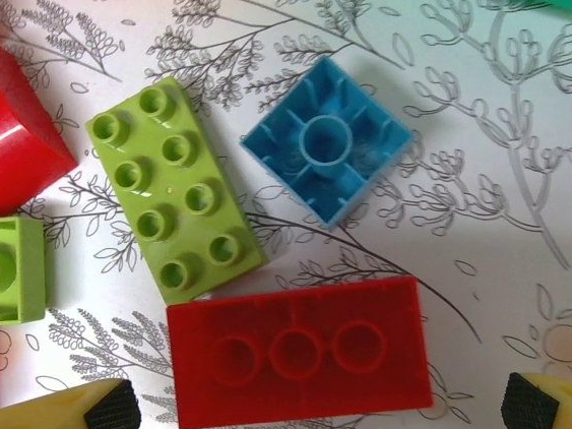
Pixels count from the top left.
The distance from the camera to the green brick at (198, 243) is 11.5 centimetres.
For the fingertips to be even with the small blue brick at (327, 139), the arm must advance 4.0 centimetres.
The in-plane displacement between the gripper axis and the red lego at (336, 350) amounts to 0.4 centimetres to the right and 0.6 centimetres up.
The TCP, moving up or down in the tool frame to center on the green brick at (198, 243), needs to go 2.3 centimetres up.
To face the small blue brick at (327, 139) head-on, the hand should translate 0.2 centimetres to the right and 5.2 centimetres up.
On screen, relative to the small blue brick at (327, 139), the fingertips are lower.
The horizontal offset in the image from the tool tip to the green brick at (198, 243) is 3.5 centimetres to the left.
